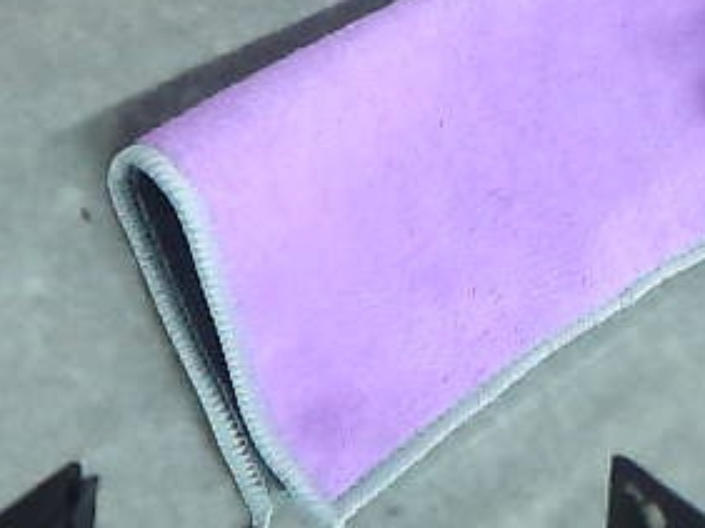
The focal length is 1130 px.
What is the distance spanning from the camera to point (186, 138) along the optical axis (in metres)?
0.27

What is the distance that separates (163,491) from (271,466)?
0.03m

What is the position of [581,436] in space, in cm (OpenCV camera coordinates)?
(7.3, 5.5, 36.4)

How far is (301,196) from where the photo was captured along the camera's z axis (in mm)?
294

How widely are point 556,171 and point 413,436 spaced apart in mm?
93

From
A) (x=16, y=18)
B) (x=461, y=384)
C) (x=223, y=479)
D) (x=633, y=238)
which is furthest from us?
(x=633, y=238)

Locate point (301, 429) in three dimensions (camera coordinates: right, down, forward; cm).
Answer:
(-1.3, 4.3, 29.8)

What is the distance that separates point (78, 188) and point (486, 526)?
15.9 centimetres

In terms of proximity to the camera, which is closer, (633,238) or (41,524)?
(41,524)

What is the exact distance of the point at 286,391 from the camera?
296mm

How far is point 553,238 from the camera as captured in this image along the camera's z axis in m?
0.35

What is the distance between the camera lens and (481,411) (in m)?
0.34

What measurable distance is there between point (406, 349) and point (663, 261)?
10.8 cm

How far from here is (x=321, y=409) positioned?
0.30m

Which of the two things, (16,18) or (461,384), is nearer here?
(16,18)

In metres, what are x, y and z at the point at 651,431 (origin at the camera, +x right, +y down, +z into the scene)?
(0.099, 0.055, 0.379)

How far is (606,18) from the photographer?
1.157 feet

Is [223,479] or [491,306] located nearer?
[223,479]

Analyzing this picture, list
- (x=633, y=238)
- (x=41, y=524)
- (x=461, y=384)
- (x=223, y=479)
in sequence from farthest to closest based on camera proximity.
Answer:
(x=633, y=238), (x=461, y=384), (x=223, y=479), (x=41, y=524)

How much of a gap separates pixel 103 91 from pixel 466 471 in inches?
6.06

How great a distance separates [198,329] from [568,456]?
0.442ft

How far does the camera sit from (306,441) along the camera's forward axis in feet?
0.98

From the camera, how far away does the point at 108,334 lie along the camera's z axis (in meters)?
0.29
